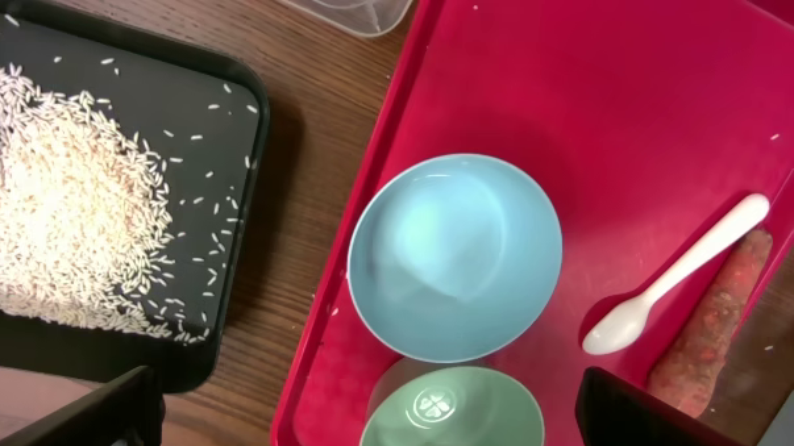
**Question:** quick check: the white plastic spoon @ x=616, y=330 left or right of the tool tip
**Answer:** Hmm, right.

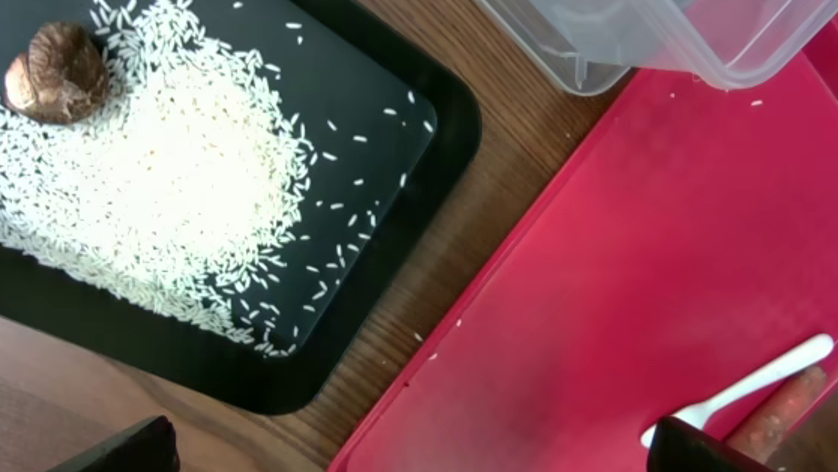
**Question:** quick check: the white plastic spoon @ x=814, y=349 left or right of the tool tip
**Answer:** Hmm, right.

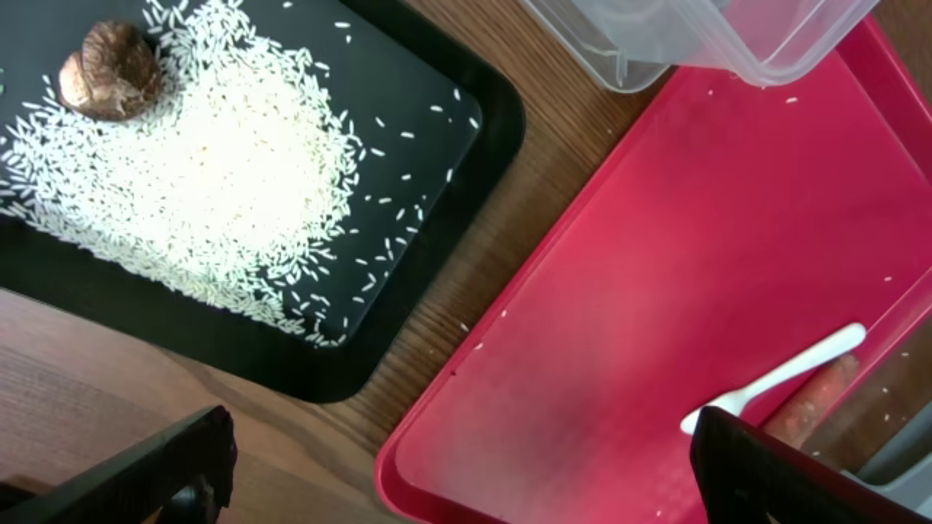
**Question:** quick check: the white plastic spoon @ x=846, y=339 left or right of the tool tip
**Answer:** Hmm, right.

